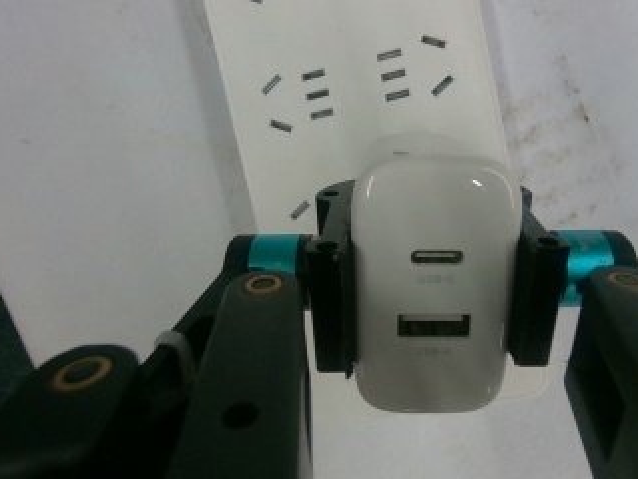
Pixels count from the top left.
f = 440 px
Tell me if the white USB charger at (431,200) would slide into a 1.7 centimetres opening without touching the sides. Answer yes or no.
No.
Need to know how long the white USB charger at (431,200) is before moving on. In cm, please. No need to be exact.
It comes to about 6 centimetres.
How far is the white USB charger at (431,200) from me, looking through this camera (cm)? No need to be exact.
It's 9 centimetres away.
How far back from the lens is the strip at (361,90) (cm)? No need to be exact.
About 14 centimetres.
